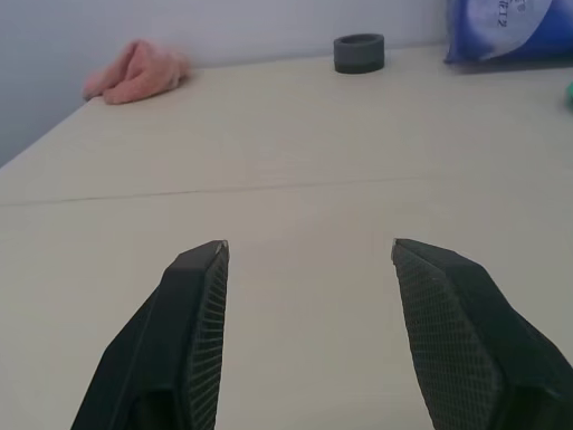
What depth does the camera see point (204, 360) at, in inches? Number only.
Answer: 2.8
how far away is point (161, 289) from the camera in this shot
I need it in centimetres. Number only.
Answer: 7.4
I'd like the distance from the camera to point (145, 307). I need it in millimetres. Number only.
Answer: 73
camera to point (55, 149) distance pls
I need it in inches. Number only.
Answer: 18.3
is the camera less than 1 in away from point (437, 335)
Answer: no
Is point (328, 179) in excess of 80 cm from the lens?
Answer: no
